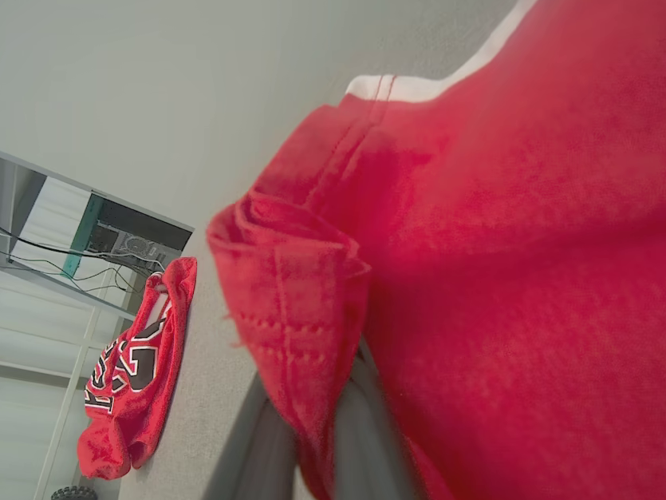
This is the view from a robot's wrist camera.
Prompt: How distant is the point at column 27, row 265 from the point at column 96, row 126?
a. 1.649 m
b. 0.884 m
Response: b.

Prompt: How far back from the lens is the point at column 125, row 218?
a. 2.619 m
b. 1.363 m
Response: b.

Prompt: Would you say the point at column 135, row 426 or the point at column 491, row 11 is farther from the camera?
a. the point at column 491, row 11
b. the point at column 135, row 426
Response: b.

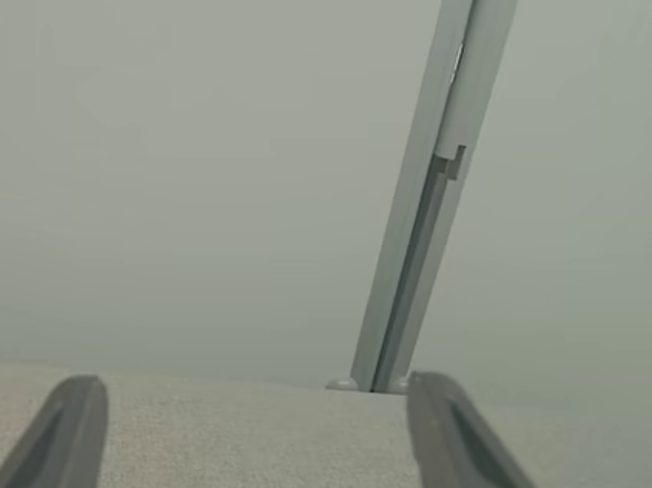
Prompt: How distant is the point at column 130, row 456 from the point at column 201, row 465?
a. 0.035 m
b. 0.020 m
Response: a.

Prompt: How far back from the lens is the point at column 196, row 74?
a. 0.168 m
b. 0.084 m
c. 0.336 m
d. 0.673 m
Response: d.

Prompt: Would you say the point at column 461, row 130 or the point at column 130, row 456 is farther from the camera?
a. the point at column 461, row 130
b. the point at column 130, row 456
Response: a.

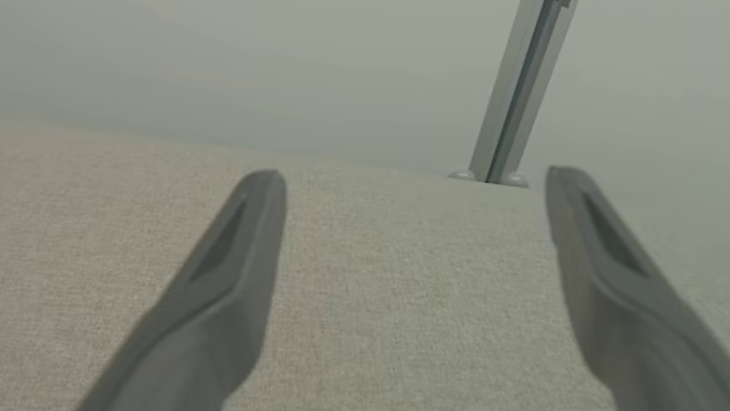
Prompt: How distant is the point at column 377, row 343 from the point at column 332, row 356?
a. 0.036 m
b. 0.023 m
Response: b.

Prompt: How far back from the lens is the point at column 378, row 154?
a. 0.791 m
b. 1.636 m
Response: a.

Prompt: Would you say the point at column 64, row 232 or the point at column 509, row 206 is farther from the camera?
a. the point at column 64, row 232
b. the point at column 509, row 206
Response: b.

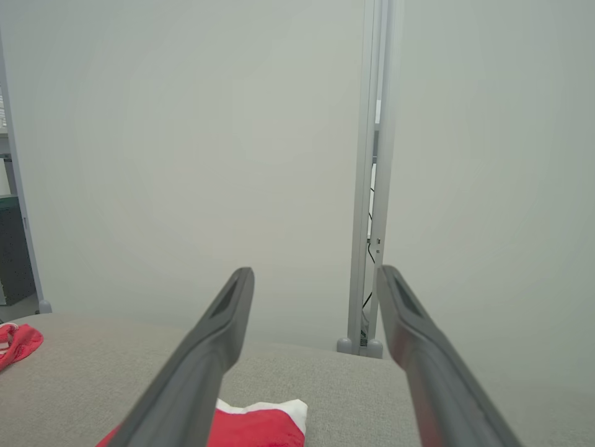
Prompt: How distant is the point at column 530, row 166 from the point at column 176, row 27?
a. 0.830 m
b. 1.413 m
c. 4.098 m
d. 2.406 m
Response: a.

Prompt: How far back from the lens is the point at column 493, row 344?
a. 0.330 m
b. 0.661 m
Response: b.

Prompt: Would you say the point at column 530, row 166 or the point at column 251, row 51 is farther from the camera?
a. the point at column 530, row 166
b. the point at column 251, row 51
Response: b.

